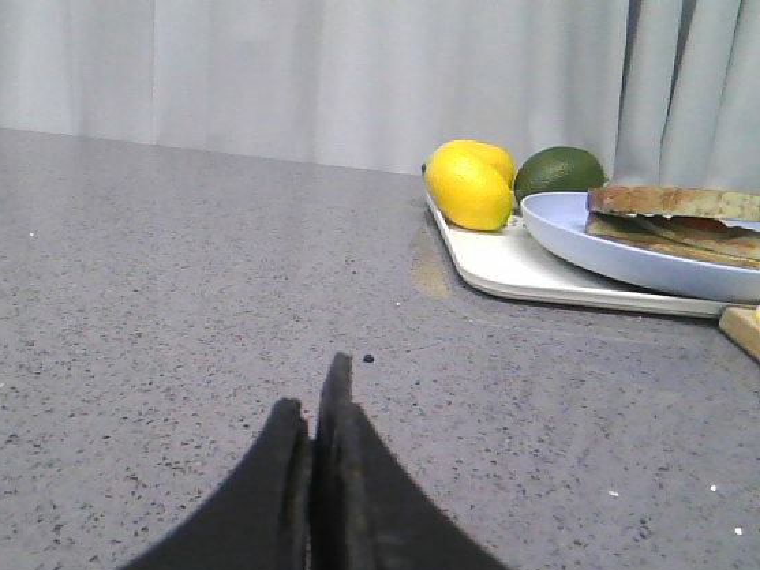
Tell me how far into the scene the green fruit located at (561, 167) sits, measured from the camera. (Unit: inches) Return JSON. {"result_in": 23.7}
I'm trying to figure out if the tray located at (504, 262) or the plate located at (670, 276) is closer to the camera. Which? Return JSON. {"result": "plate"}
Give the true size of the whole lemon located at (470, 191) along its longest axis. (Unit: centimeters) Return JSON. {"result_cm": 8.4}
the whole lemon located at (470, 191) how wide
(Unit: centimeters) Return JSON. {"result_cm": 5.4}
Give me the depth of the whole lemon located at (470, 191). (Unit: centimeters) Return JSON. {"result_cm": 54.5}
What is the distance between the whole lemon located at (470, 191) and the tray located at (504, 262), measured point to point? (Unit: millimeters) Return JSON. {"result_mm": 77}
